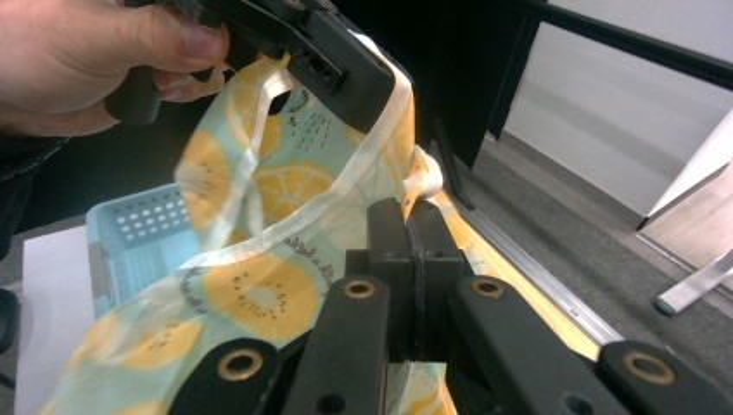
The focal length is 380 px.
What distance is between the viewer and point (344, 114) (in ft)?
0.43

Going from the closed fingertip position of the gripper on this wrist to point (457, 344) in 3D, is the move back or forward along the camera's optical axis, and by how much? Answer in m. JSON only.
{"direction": "back", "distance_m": 0.039}

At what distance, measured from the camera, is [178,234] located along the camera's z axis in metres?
0.54

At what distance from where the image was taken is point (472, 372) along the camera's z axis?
0.07 meters

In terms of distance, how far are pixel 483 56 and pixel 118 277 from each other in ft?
4.41

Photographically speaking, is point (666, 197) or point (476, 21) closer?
point (476, 21)

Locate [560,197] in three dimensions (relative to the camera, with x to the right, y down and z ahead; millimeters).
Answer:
(870, -39, 1669)

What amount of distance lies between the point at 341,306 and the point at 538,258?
4.925ft

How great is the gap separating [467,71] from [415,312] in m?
1.53

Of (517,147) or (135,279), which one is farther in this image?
(517,147)

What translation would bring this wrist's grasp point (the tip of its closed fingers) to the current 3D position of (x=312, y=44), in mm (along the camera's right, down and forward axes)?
(-27, -61, 12)

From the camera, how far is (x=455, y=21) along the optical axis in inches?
54.54

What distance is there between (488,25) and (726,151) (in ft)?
3.66

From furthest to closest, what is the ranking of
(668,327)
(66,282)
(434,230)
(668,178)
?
(668,178) > (668,327) > (66,282) > (434,230)

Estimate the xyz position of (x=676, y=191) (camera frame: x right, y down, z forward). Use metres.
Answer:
(1.240, -0.062, 1.485)

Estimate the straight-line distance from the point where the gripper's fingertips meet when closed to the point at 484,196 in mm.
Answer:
1626

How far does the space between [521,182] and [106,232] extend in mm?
1655

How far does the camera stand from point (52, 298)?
0.46 meters

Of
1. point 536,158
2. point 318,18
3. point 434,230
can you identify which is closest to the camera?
point 434,230

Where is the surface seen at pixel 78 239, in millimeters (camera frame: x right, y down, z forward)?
(-403, 46, 523)

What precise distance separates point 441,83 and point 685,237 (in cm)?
117.3

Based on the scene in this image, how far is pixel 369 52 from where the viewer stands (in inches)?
4.93

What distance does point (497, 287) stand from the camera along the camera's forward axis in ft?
0.23

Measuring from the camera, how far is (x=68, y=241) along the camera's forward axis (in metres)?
0.52

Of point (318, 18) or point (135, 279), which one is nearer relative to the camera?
point (318, 18)

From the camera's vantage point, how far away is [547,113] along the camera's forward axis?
1717 millimetres

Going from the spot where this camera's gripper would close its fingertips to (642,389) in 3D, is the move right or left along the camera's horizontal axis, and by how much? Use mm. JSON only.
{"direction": "right", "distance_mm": 28}
